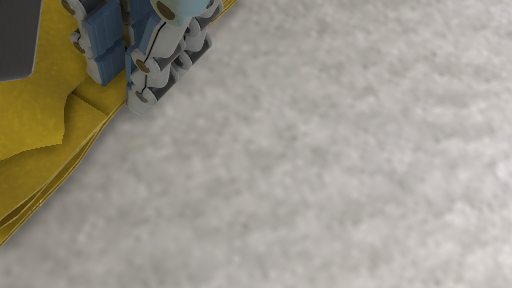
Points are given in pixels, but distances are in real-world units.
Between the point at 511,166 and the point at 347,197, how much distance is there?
0.115 m

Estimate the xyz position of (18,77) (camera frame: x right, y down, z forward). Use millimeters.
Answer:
(-54, -15, 109)

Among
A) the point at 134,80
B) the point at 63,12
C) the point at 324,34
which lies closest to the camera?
the point at 134,80

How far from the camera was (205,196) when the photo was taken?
0.272 m

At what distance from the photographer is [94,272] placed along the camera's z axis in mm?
248

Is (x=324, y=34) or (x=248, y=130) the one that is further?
(x=324, y=34)

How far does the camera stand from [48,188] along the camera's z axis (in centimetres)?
24.6

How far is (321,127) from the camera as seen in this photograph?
0.298 metres

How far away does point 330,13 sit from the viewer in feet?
1.088

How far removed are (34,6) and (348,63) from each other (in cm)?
24.1

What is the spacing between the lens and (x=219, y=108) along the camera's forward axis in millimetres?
294

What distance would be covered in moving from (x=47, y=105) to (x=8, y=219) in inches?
2.37

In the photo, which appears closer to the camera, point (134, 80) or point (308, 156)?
point (134, 80)

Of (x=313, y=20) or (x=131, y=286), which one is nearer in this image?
(x=131, y=286)

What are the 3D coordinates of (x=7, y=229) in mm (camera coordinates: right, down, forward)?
(-121, 42, 235)

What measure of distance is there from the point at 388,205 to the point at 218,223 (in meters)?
0.101

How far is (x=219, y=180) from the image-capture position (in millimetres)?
277

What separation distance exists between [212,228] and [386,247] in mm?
101

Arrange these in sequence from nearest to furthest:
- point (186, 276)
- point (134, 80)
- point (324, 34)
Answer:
point (134, 80) → point (186, 276) → point (324, 34)

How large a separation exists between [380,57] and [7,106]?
229 mm

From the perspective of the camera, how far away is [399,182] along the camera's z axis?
0.960ft

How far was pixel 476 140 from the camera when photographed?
31.3 cm

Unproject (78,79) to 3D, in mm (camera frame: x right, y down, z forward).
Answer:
(-99, -36, 269)
